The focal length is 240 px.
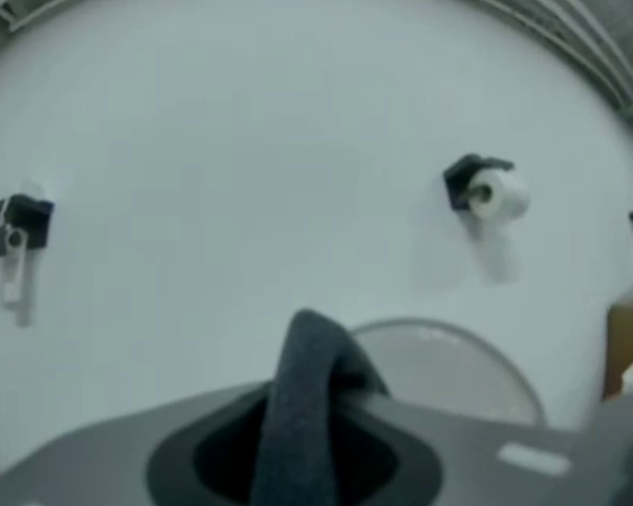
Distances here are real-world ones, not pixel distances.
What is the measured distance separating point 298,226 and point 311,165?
137 millimetres

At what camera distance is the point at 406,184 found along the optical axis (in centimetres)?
50.8

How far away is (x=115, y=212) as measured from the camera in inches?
14.88

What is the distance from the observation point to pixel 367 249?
45.7 centimetres

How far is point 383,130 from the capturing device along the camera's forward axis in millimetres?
531

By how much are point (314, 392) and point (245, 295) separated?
349mm

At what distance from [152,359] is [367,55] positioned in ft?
3.088

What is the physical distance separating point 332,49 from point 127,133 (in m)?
0.603

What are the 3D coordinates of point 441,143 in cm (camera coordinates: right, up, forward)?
(32.6, 28.3, 56.1)

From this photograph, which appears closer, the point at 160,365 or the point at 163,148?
the point at 160,365

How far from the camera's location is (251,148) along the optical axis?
459 millimetres

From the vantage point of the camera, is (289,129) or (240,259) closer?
(240,259)

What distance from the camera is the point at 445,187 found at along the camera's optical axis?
1.735 feet

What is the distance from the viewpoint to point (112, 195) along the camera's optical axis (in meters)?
0.383

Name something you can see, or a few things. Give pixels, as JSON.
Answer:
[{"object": "lid", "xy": [455, 365]}, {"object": "cloth", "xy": [306, 473]}]

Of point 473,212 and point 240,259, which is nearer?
point 240,259

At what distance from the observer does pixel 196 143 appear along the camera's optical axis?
440 mm

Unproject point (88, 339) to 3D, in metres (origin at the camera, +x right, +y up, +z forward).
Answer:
(-0.440, -0.167, 0.317)
